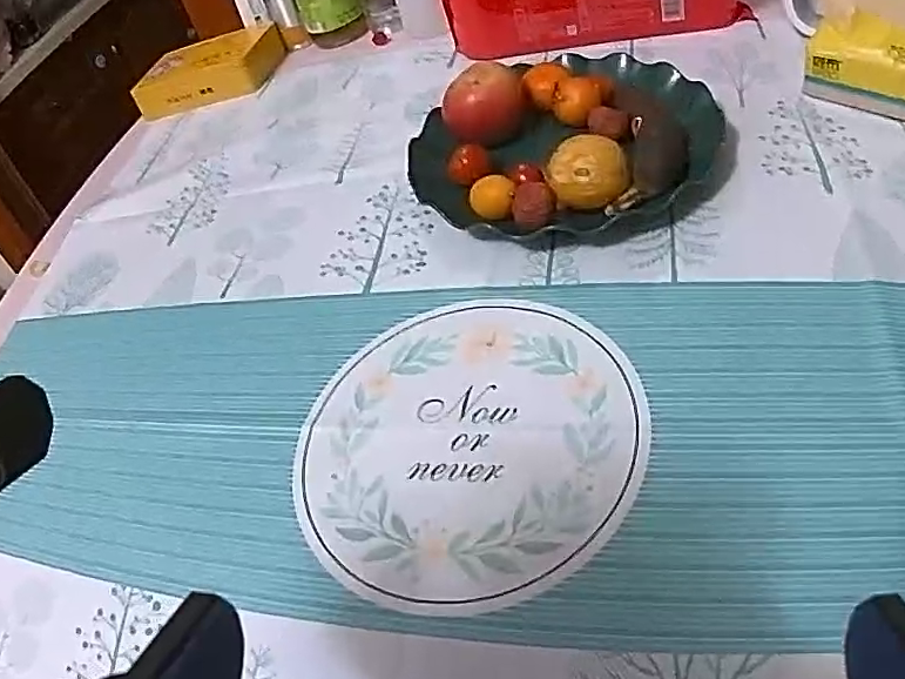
closest to cam between the dark green plate and the yellow tissue box at (231,66)?
=> the dark green plate
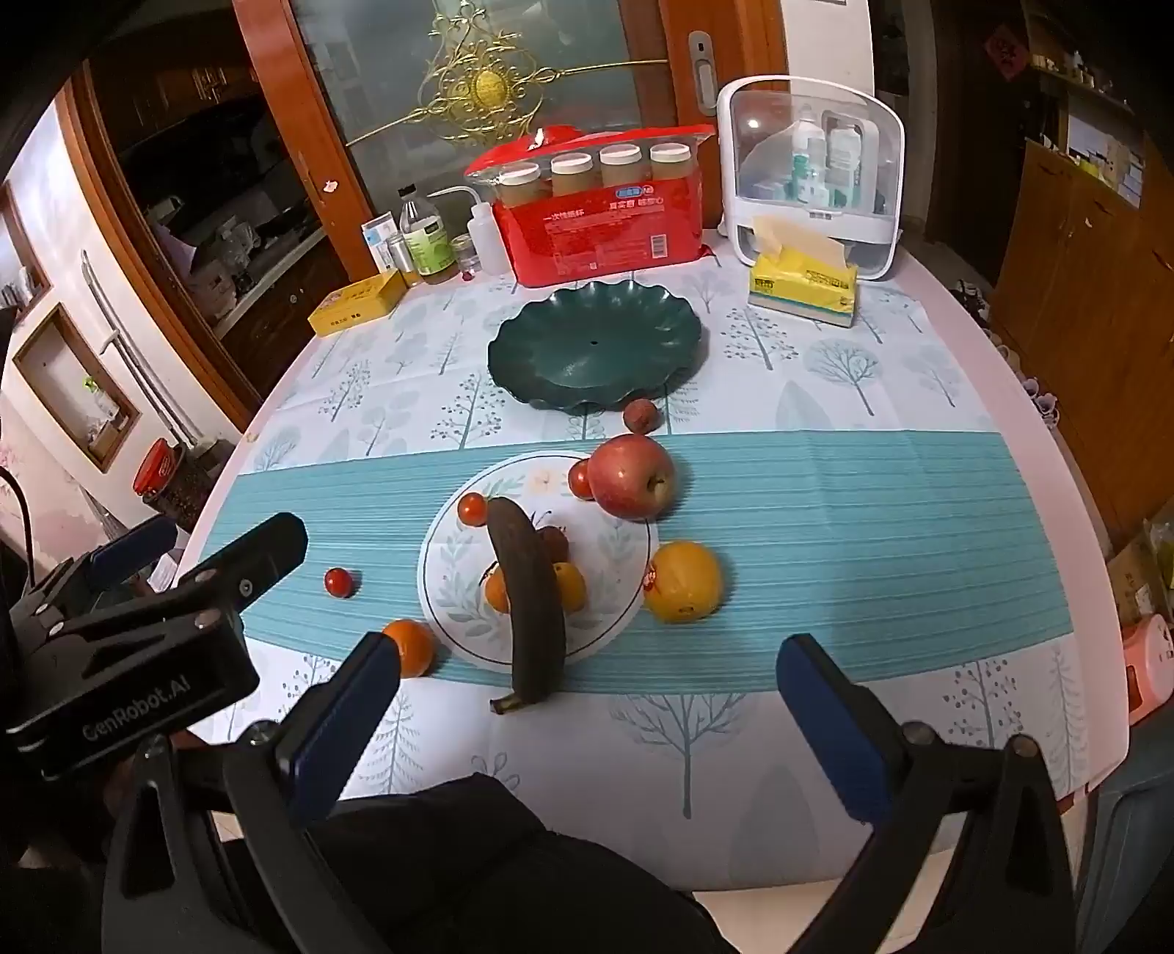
closest to cam between the white patterned plate and the green scalloped dish?
=> the white patterned plate
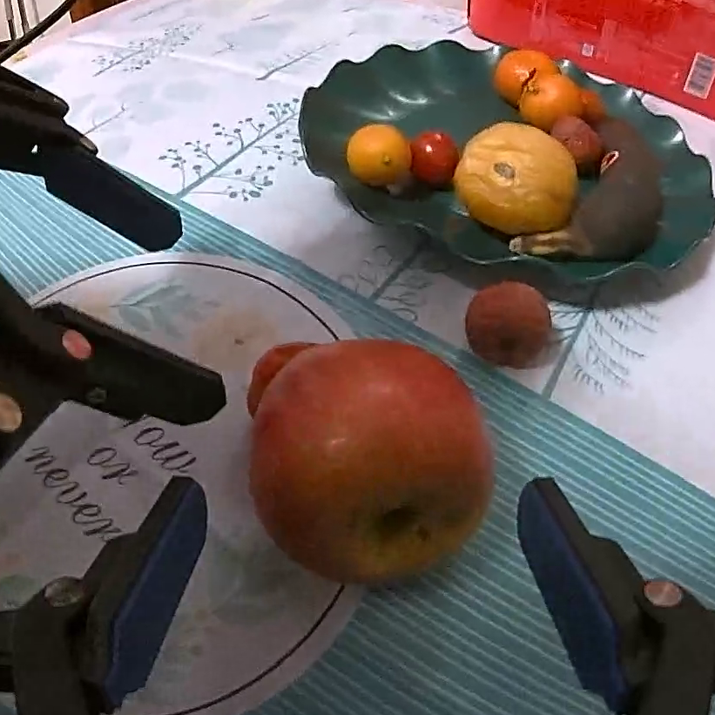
closest to cam between the big red apple at (371,473) and the brown fruit at (507,320)?
=> the big red apple
